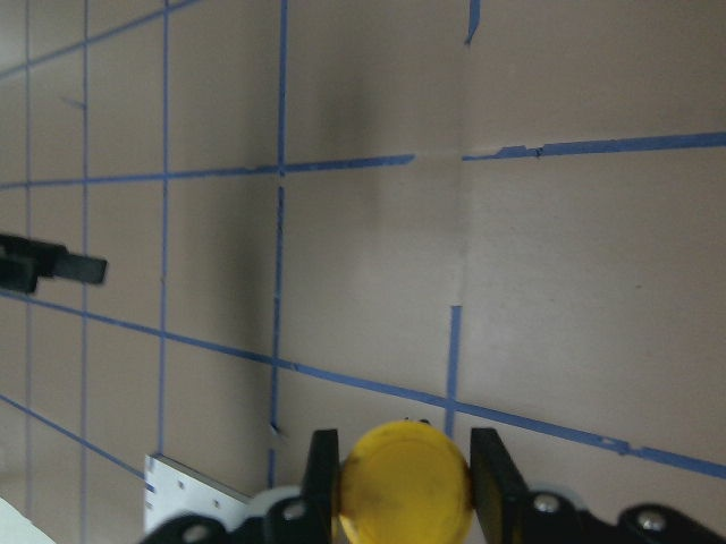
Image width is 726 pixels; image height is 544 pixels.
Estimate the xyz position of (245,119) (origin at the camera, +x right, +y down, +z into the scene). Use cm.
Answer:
(-15.2, -19.3, 66.8)

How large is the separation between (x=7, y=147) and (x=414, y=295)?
1032 millimetres

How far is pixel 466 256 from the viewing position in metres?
0.496

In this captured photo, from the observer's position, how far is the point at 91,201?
0.908 meters

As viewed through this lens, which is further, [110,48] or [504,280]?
[110,48]

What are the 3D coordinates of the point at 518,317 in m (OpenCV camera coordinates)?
(0.136, 0.041, 0.469)

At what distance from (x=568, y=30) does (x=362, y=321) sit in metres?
0.335

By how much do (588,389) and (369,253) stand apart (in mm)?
250

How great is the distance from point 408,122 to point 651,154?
0.223 m

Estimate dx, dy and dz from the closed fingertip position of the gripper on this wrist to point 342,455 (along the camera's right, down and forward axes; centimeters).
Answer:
(-3.8, 14.9, 43.5)

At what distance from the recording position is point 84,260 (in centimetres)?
40.5

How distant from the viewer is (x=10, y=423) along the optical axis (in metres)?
1.158

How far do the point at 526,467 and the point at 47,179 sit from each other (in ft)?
3.234

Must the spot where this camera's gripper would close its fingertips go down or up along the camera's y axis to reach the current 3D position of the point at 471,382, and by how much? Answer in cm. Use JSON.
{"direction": "down", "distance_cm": 4.7}

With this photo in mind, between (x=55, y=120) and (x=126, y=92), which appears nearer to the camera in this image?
(x=126, y=92)

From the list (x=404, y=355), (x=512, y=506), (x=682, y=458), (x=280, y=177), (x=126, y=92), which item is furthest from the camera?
(x=126, y=92)

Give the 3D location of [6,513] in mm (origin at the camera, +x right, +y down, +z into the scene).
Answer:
(-828, 559, 1205)

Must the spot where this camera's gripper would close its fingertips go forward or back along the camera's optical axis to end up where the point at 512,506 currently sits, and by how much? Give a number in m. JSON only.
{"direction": "back", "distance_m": 0.043}

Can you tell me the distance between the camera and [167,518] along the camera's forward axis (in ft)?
2.597

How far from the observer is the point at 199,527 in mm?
104

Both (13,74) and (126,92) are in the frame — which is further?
(13,74)

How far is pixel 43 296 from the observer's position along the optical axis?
1036 millimetres

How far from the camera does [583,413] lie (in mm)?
440

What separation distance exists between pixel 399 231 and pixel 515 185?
0.416ft

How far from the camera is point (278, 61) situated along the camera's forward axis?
2.065ft

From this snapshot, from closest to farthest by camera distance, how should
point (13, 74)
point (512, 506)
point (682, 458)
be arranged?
point (512, 506), point (682, 458), point (13, 74)

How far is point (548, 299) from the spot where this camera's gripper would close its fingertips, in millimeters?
329
